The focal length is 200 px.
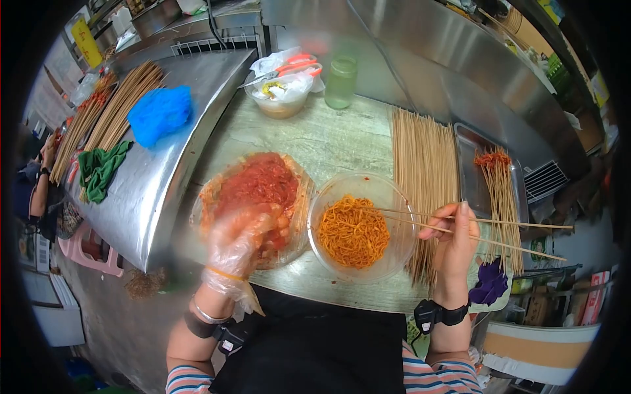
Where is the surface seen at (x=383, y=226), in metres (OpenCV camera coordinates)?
(0.118, 0.050, 0.356)

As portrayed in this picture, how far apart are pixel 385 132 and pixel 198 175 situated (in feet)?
1.594

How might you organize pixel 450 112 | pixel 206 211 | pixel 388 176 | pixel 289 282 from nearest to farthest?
pixel 206 211
pixel 289 282
pixel 388 176
pixel 450 112

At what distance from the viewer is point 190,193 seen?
15.96 inches

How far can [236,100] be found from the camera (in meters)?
0.492

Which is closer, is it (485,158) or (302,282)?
(302,282)

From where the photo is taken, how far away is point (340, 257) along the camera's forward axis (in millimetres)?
337

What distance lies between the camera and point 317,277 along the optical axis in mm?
375

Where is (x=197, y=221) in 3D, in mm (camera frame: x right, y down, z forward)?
(-246, 45, 350)

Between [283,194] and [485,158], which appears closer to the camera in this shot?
[283,194]

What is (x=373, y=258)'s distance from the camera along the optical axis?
13.09 inches

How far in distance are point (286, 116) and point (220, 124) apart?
0.185 meters

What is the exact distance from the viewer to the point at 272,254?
323mm

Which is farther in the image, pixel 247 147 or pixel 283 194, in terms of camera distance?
pixel 247 147

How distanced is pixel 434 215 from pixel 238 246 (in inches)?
9.98

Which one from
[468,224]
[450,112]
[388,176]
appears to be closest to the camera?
[468,224]

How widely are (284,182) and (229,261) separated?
0.189 metres

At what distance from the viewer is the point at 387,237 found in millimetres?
349

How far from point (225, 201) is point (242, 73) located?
1.100 feet

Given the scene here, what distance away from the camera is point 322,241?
0.349m

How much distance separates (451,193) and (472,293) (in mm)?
273

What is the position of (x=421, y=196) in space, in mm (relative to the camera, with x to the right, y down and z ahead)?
(235, -6, 423)

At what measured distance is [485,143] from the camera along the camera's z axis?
489 mm
